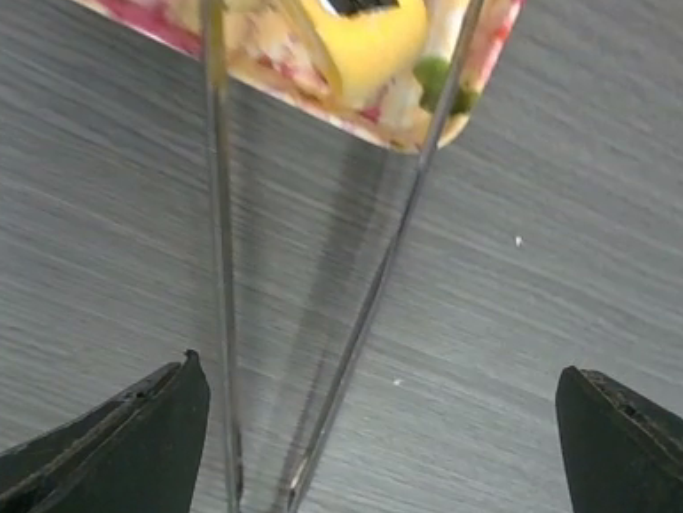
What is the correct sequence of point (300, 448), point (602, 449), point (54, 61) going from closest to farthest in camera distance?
1. point (602, 449)
2. point (54, 61)
3. point (300, 448)

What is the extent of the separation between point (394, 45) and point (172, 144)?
0.09m

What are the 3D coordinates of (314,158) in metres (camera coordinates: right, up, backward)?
(-0.009, 0.036, -0.260)

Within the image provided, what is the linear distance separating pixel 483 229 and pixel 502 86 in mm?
55

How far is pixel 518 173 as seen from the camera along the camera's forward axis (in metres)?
0.27

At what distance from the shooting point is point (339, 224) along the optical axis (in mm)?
263

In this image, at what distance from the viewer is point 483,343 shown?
274 mm

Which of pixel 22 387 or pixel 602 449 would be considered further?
pixel 22 387

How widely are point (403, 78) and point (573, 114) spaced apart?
0.07 m

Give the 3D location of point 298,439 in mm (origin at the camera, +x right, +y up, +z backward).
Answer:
(-16, -71, -268)

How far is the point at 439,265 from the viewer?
10.58 inches

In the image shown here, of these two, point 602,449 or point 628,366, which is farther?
point 628,366

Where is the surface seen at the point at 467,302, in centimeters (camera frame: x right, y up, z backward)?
(5.0, -1.8, -27.1)

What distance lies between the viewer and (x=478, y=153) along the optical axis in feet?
0.88

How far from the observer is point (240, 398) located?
0.867 feet

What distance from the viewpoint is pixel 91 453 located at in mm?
94

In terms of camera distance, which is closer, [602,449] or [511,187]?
[602,449]

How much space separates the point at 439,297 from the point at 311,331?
0.05m

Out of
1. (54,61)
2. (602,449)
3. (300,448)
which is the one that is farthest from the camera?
(300,448)

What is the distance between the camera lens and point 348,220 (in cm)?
26.4

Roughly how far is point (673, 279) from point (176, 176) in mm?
202

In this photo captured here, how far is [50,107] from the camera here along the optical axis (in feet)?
0.82

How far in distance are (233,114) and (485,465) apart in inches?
6.65
